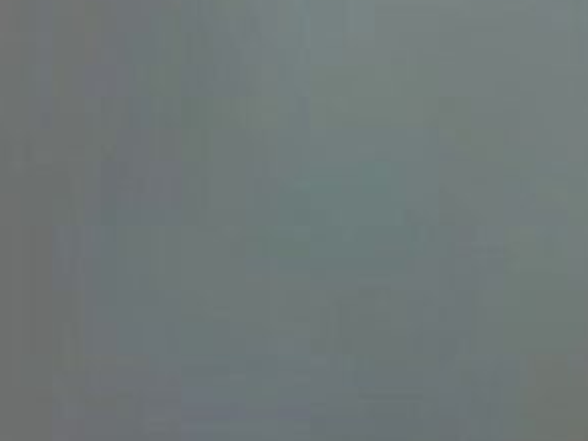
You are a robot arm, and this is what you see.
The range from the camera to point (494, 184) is 58.2 centimeters.
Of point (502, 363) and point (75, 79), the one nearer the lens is point (75, 79).
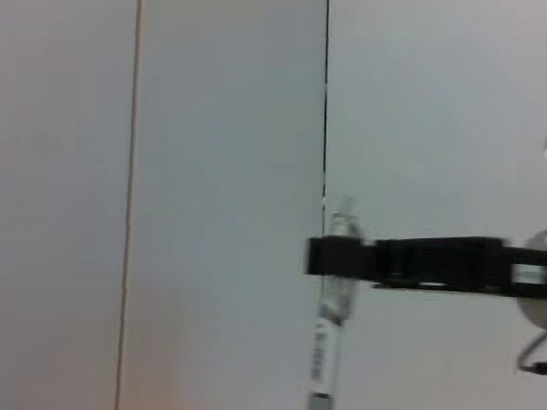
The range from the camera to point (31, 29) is 42.4 centimeters.
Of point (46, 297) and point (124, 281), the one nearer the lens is point (46, 297).
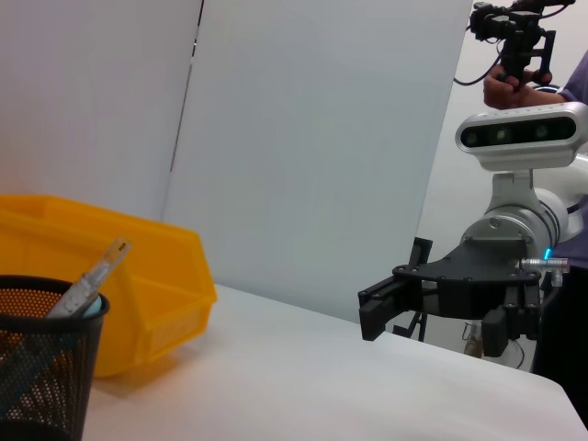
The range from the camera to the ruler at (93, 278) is 30.4 centimeters.
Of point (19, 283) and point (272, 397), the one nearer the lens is point (19, 283).
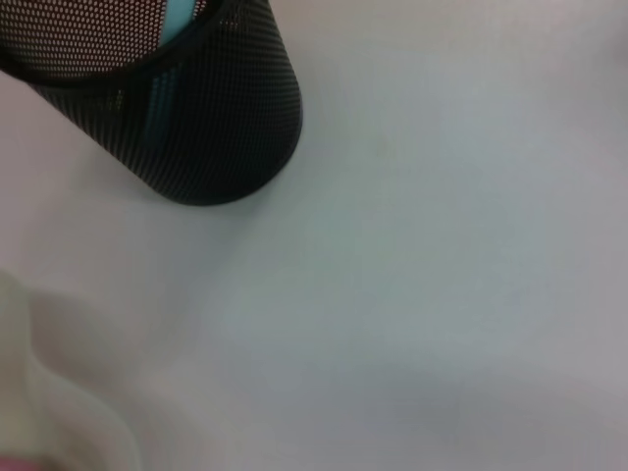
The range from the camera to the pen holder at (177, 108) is 17.6 centimeters.
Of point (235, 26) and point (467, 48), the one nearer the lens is point (235, 26).
